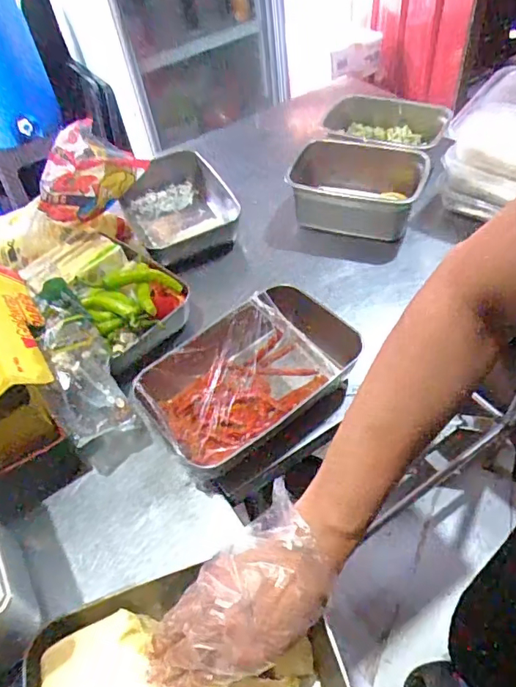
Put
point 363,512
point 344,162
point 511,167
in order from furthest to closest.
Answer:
point 344,162, point 511,167, point 363,512

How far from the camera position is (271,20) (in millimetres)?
1848

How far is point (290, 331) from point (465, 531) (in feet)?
3.009

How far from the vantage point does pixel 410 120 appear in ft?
2.648

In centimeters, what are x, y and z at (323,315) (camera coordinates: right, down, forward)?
(7.8, -3.3, 60.5)

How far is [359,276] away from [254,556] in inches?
16.75

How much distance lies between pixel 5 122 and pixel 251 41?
94.5 cm

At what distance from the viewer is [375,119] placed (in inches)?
32.63

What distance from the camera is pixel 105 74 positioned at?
6.888 ft

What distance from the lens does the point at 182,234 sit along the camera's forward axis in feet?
2.499

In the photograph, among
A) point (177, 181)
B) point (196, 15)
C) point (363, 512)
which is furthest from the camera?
point (196, 15)

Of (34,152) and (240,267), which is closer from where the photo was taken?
(240,267)

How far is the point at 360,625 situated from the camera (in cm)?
111.1

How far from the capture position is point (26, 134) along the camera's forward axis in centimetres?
188.2

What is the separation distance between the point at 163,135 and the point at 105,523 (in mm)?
1777

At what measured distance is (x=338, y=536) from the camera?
13.43 inches

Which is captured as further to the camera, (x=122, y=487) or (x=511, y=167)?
(x=511, y=167)

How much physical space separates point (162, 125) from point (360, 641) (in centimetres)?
177.5

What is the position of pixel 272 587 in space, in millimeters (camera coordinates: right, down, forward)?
(10, 167, 346)

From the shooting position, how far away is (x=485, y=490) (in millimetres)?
1261

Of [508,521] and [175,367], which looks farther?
[508,521]

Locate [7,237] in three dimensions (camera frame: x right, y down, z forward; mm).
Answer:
(-380, -160, 769)

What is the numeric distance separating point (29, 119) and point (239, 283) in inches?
62.67
